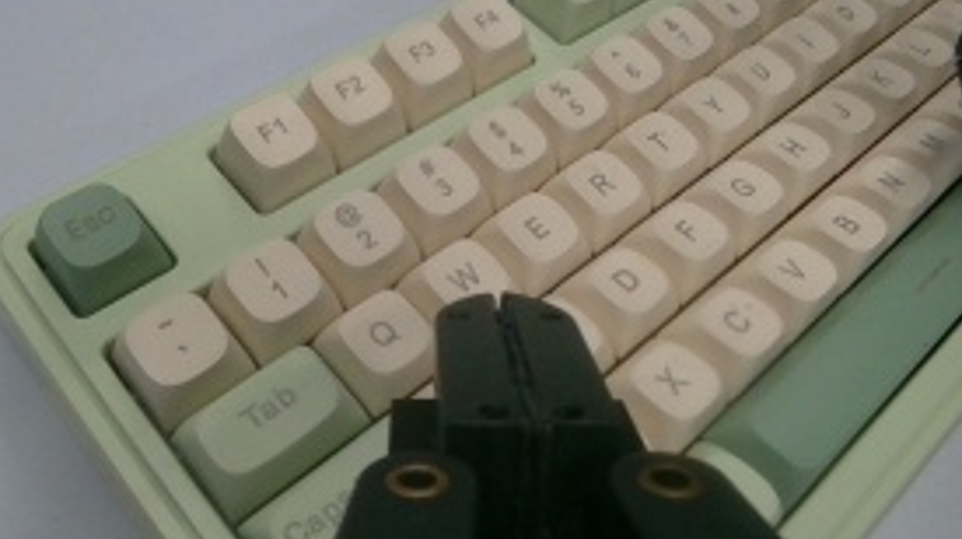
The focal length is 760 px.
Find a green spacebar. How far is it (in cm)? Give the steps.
Pixel: (795, 421)
Opposite edges: (864, 277), (931, 344)
Size in pixels = √((931 − 864)² + (344 − 277)²) = 95 px
Actual size ≈ 1.7 cm
Depth = focal length × actual size / size in pixels = 760 × 1.7 / 95 = 13.6 cm
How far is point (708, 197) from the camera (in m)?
0.155
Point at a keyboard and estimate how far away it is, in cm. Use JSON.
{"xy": [655, 141], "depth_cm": 16.0}
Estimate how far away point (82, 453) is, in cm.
14.8
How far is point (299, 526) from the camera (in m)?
0.113
